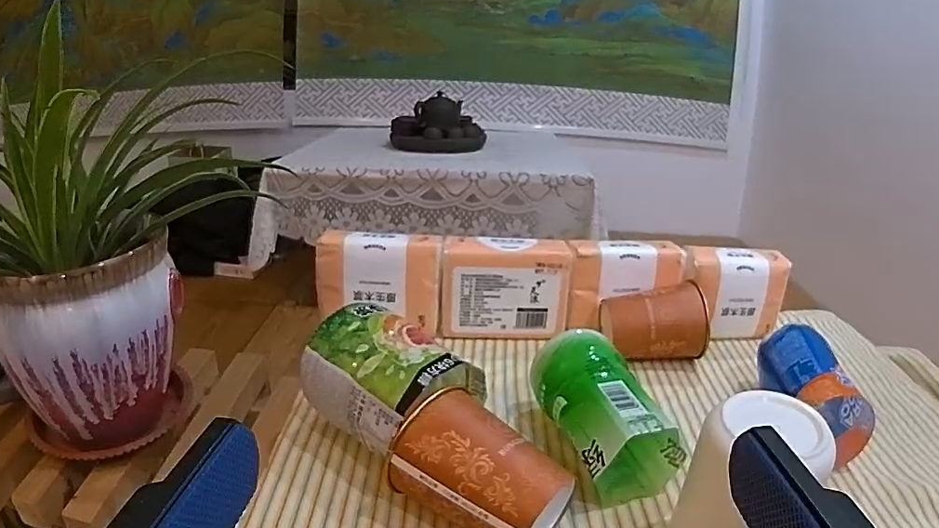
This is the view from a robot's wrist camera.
Operator: in camera coordinates (x right, y up, z backward), what is the position of the potted plant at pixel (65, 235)? use centimetres.
Robot: [-28.5, 1.2, -30.2]
Operator: how far is the green bottle from the camera along each axis (x right, y up, z backward)? give three numbers in centimetres.
Robot: [5.5, -8.1, -35.2]
